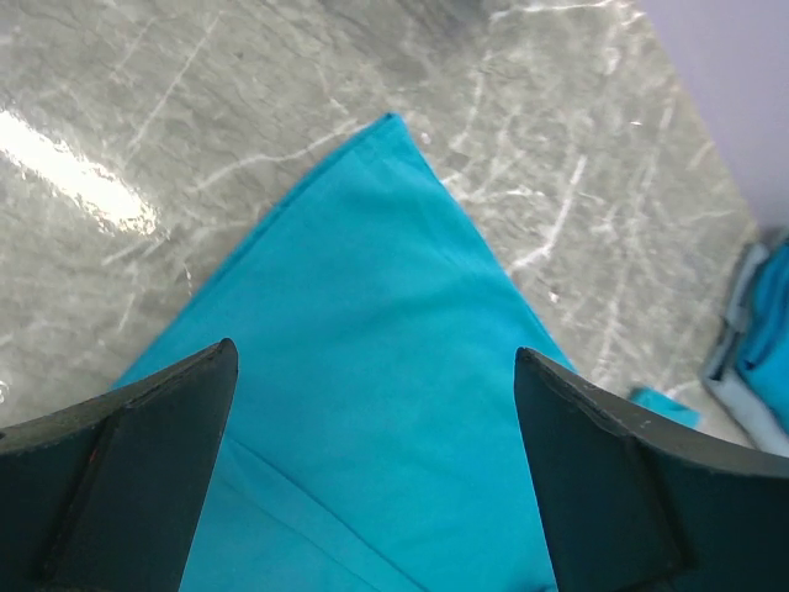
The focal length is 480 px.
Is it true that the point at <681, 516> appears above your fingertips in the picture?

No.

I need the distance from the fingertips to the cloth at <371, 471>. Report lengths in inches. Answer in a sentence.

Measured from the fingertips, the cloth at <371, 471> is 7.8 inches away.

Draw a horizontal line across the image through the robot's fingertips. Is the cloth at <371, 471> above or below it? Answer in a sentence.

In the image, the cloth at <371, 471> is below the robot's fingertips.

